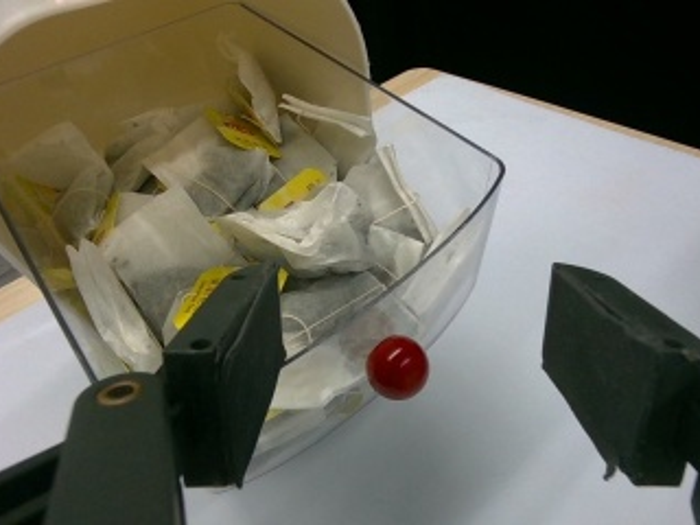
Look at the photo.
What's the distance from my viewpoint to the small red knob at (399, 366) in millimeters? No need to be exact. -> Roughly 125mm
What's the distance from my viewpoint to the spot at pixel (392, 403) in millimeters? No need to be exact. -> Roughly 257mm
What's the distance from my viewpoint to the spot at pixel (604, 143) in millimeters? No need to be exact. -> Roughly 390mm
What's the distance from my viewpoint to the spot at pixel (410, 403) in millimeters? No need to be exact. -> Roughly 255mm
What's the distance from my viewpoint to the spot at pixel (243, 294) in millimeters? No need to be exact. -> Roughly 89mm
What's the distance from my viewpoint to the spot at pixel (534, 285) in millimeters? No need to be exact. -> Roughly 297mm
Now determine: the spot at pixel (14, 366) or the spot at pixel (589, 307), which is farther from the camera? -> The spot at pixel (14, 366)
